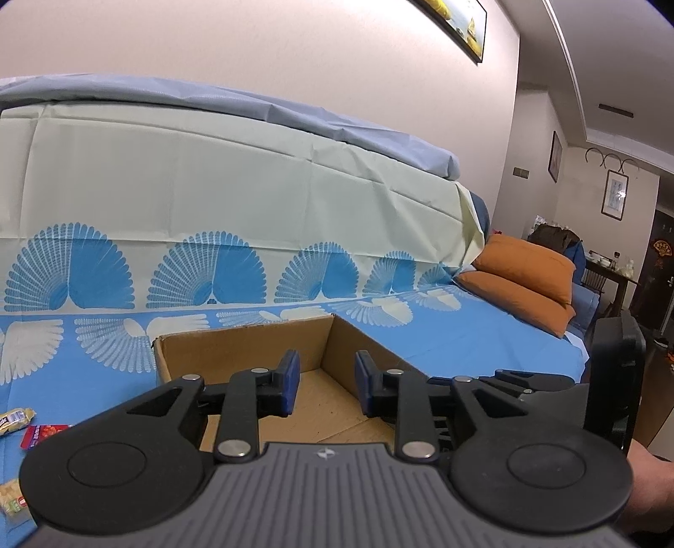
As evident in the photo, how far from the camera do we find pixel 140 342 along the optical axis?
1.559 ft

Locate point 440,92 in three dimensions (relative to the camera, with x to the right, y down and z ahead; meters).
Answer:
(0.496, -0.845, 1.153)

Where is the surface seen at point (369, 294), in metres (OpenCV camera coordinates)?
(0.122, 0.039, 0.950)

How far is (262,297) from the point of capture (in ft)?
2.31

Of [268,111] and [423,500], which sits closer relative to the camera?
[423,500]

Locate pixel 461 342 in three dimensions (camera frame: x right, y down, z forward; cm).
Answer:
(35.0, 16.2, 77.2)

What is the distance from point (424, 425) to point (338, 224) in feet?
2.51

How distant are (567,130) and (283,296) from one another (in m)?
4.18

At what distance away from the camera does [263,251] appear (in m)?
0.68

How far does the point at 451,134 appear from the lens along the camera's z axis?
1300mm

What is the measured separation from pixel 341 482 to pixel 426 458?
0.02 meters

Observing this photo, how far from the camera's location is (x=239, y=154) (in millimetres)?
599

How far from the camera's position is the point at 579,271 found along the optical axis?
201.7 centimetres

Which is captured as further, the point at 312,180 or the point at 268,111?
the point at 312,180

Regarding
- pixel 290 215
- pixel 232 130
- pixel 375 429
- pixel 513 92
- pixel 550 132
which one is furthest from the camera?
pixel 550 132

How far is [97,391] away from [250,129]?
583mm

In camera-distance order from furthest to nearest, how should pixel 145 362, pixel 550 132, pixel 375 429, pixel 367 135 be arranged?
pixel 550 132 > pixel 367 135 > pixel 145 362 > pixel 375 429

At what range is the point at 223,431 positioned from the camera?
0.211 ft

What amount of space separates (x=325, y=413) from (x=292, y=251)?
42.0 centimetres

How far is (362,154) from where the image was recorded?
32.91 inches

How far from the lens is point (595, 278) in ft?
8.15

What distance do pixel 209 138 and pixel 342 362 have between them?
0.49 metres

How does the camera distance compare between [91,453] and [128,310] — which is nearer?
[91,453]
